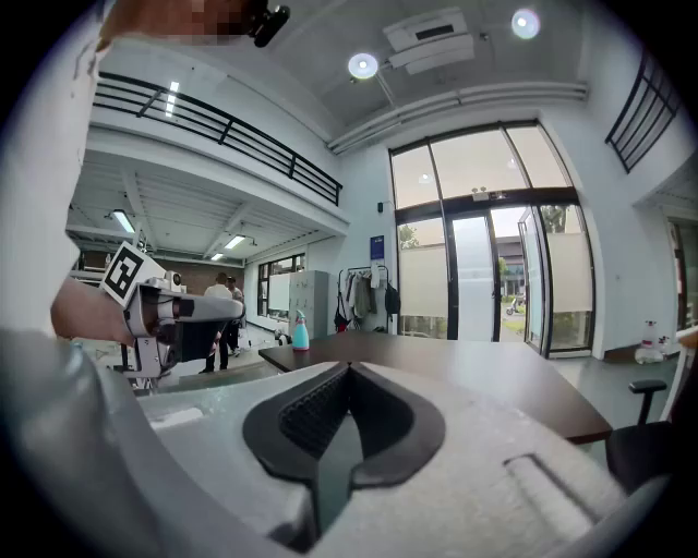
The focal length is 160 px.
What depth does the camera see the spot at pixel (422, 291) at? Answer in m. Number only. 2.73
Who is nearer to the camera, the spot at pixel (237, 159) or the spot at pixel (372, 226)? spot at pixel (237, 159)
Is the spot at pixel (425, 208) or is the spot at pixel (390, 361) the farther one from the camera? spot at pixel (425, 208)
